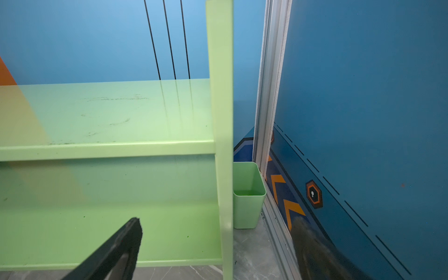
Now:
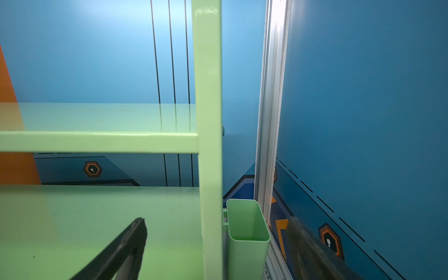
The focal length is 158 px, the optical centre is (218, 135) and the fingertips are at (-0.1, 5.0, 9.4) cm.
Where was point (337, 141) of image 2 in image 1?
[329, 115]
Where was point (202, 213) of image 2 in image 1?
[217, 193]
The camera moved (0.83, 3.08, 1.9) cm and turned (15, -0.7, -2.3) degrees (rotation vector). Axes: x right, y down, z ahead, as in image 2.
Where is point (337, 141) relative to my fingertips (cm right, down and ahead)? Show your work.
Match in image 1: (329, 115)
Lens distortion: small, but non-square pixels can throw off triangulation
Depth by eye ≈ 21.1 cm
Right of the camera = (x - centre x) * depth / focal length = (337 - 218) * 21.1 / 158 = 15.9 cm
Down from the camera = (y - centre y) * depth / focal length = (141 - 135) * 21.1 / 158 = 0.8 cm
From the fingertips = (right, down, depth) - fingertips = (15.9, 0.8, 21.1) - (-0.1, 5.0, 9.4) = (16.0, -4.2, 11.7) cm
Between the fingers? no
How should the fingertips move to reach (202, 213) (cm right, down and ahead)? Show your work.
Match in image 1: (217, 193)
Lens distortion: small
With the camera's turn undone = (217, 193) rotated by (-15, 0.7, 2.3) degrees = (215, 246)
Disparity in y = 246 - 213 = 33 px
Pixels from centre = 246 - 135 = 111 px
Depth = (focal length * move down - pixels from centre * move ahead) / disparity = (158 * 3.08 - 111 * 1.9) / 33 = (486.64 - 210.9) / 33 = 275.74 / 33 = 8.4 cm
Right of the camera ≈ -0.8 cm
Down from the camera ≈ 3.9 cm
From the fingertips = (right, down, depth) - fingertips = (-0.8, 3.9, 8.4) - (-0.1, 5.0, 9.4) = (-0.7, -1.1, -1.0) cm
Between the fingers? maybe
